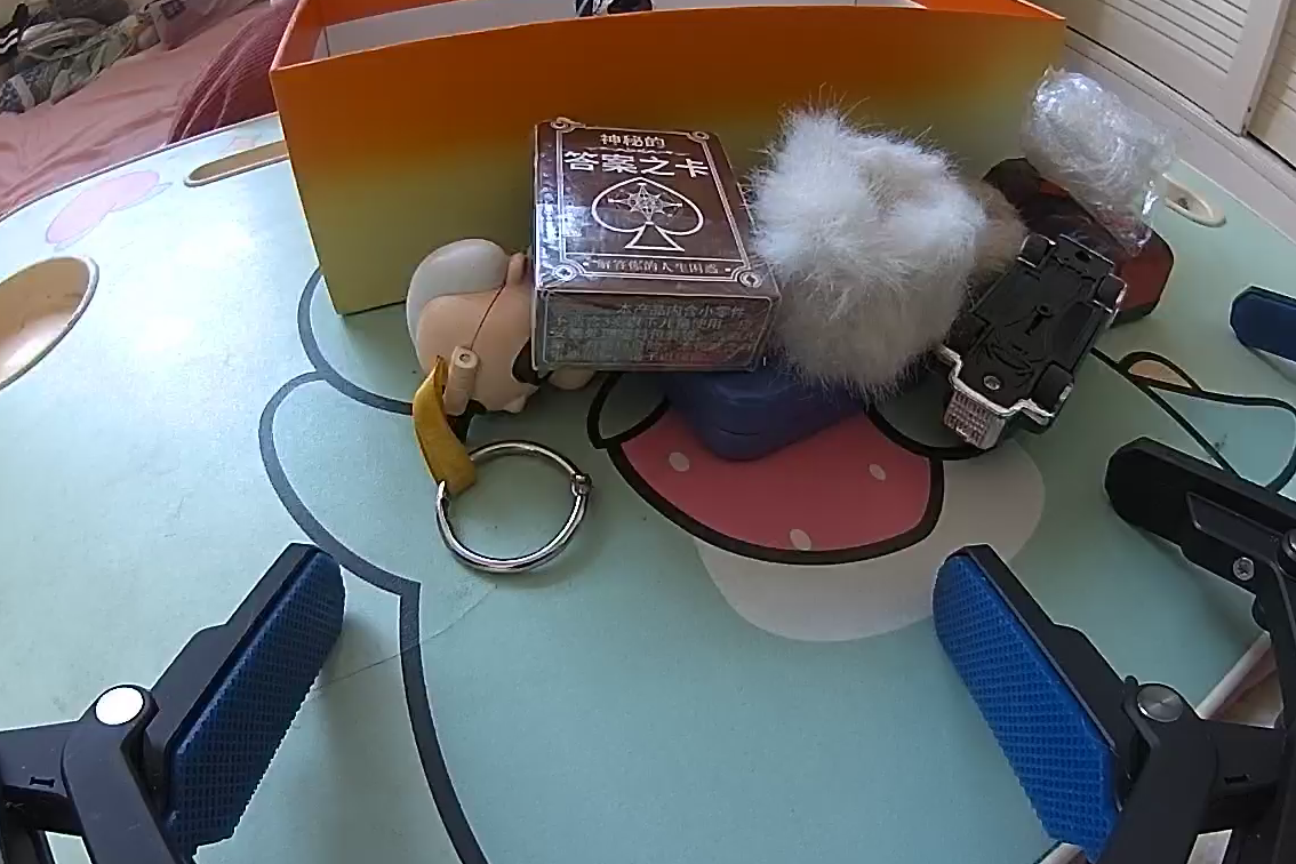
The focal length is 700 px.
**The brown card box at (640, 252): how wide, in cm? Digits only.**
3.6

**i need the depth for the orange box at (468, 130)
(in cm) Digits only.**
14.5

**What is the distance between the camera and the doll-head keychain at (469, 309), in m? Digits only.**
0.126

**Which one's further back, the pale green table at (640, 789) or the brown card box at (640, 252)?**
brown card box

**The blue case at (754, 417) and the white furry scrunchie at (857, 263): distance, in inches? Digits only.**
1.4

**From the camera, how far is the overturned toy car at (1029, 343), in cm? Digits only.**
13.2

